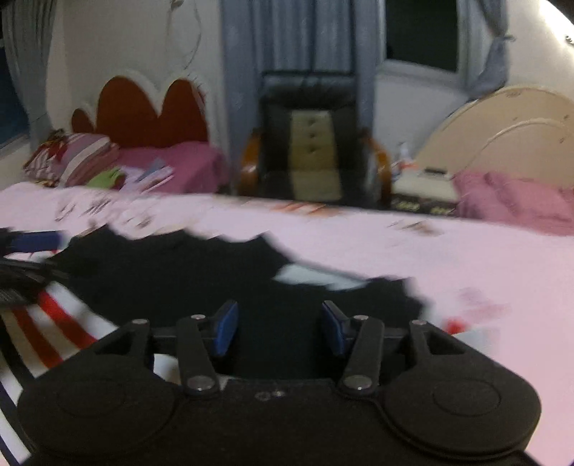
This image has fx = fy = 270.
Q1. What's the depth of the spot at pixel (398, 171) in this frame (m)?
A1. 1.26

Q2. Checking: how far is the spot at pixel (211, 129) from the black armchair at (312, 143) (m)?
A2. 0.65

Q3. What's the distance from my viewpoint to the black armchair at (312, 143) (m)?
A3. 1.12

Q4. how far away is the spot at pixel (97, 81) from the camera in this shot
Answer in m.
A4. 1.29

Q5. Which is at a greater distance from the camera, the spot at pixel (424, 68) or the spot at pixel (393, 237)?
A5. spot at pixel (424, 68)

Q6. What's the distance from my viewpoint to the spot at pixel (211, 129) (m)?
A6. 1.41

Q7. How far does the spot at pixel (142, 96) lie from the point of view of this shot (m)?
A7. 1.33

